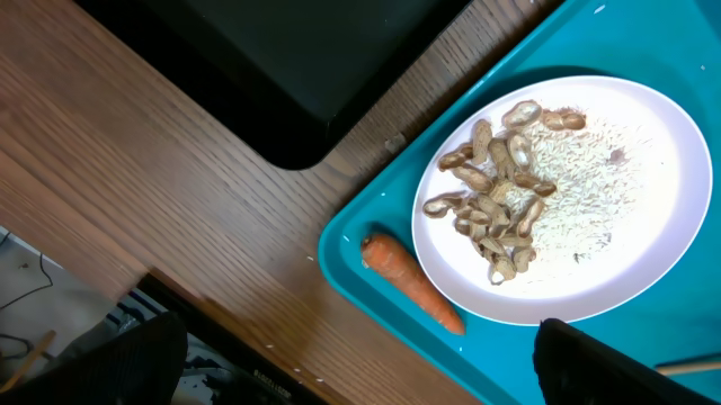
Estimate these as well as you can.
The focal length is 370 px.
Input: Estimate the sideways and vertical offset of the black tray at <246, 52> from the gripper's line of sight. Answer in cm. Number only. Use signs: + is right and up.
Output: -7.2, 5.7
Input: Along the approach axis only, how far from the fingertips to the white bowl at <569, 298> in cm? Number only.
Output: 15.1
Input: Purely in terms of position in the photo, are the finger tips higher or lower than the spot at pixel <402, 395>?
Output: higher
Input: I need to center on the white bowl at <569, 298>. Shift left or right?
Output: right
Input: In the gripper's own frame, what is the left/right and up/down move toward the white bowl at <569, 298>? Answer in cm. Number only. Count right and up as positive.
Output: 16.2, -11.9
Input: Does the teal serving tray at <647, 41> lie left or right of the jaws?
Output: right
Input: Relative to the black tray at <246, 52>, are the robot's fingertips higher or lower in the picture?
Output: lower
